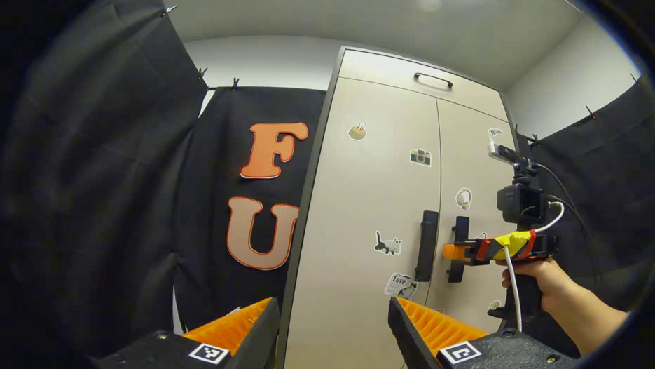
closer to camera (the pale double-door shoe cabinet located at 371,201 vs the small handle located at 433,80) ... The pale double-door shoe cabinet.
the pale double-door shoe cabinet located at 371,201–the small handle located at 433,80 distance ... 445 mm.
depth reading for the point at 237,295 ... 851 mm.
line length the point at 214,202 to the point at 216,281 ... 422 mm.
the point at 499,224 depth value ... 402 mm.
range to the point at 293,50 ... 1683 mm.
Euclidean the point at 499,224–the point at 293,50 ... 2082 mm.
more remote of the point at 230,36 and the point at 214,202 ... The point at 230,36.
